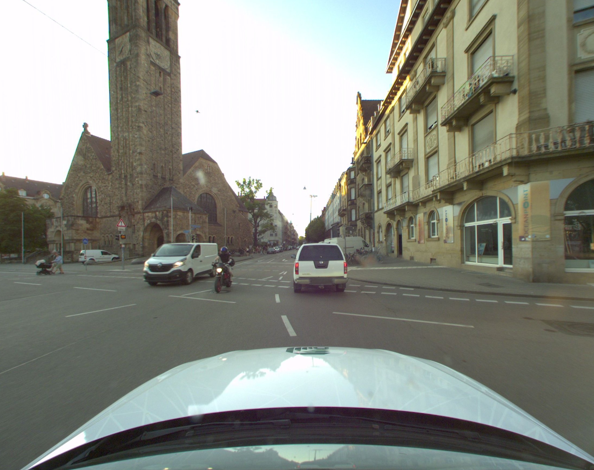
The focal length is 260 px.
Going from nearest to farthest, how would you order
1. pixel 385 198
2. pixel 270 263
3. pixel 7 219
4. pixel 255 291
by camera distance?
pixel 255 291 < pixel 270 263 < pixel 385 198 < pixel 7 219

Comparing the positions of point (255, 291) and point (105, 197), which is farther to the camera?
point (105, 197)

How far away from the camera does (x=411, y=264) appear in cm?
1773

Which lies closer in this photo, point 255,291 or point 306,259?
point 306,259

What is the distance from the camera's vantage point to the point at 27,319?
20.4 feet

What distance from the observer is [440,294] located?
8.43m

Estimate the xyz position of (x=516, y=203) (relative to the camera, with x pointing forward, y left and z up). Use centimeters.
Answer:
(1050, -899, 126)

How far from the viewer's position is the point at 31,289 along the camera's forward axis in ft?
38.7

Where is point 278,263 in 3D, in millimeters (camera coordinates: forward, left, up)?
(26564, 1823, -2904)

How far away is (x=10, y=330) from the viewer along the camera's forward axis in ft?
17.6

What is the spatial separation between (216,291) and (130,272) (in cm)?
1469

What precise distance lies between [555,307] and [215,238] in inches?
2014

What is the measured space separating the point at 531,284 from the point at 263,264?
65.2 feet

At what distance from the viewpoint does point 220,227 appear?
176 feet

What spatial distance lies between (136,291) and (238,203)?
163ft

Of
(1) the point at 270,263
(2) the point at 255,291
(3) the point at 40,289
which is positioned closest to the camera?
(2) the point at 255,291

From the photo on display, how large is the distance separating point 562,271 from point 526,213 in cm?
240

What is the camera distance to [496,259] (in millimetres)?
12213

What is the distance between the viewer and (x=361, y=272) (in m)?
15.5

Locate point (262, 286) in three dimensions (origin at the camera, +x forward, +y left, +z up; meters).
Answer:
(10.89, 1.42, -2.13)

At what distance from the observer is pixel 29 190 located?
74.2m

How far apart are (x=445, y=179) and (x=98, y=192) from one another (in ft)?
157

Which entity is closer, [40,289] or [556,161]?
[556,161]
